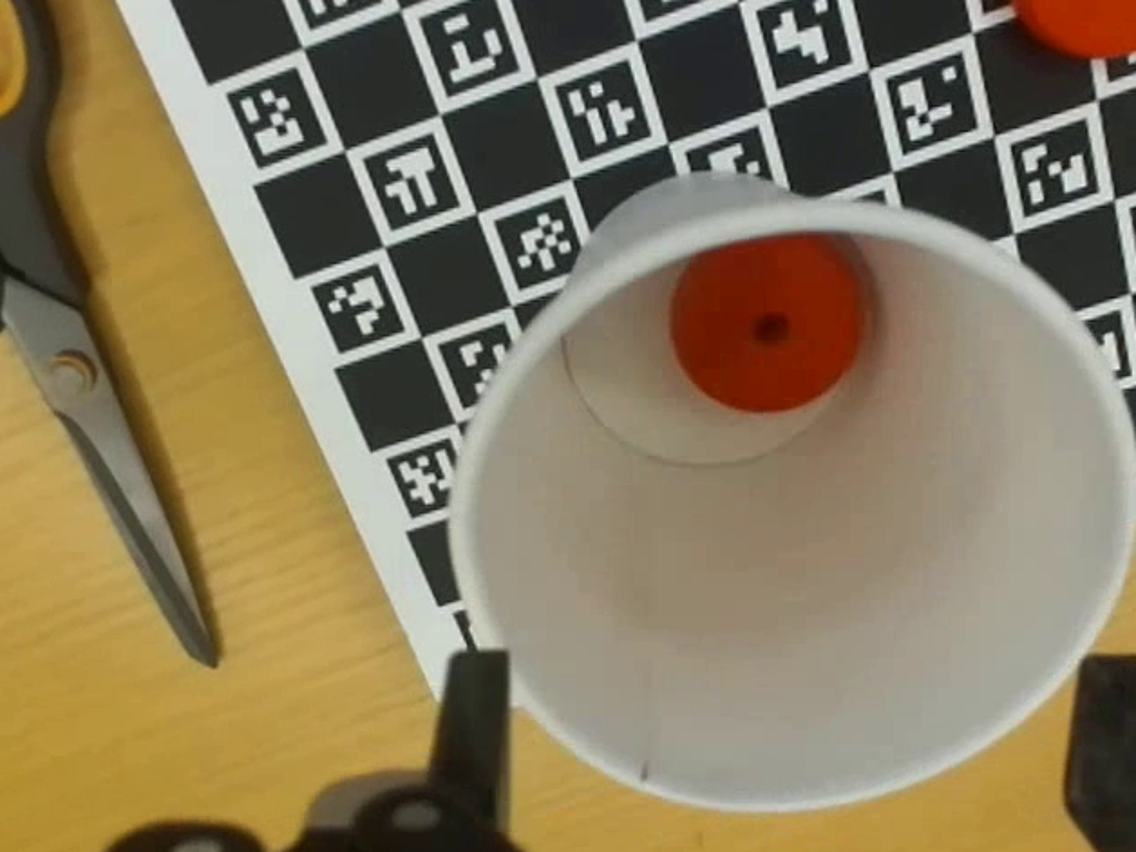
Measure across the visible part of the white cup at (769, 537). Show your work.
Actual size ≈ 9.1 cm
Endpoints: (601, 769), (987, 240)
Size in the image = sqrt((987 - 601)^2 + (769 - 240)^2) = 655 px
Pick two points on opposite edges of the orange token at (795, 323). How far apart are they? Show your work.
Actual size ≈ 3.7 cm
Endpoints: (670, 323), (863, 323)
Size in the image = 863 - 670 = 193 px
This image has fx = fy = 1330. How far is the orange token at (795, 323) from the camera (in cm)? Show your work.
Distance from the camera = focal length * actual size / size in the image = 1330 * 3.7 / 193 = 25.5 cm
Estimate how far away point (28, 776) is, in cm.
34.8
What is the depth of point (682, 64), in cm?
25.2
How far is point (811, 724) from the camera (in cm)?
20.2
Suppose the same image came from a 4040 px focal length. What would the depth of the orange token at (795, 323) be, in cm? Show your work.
Distance from the camera = focal length * actual size / size in the image = 4040 * 3.7 / 193 = 77.5 cm
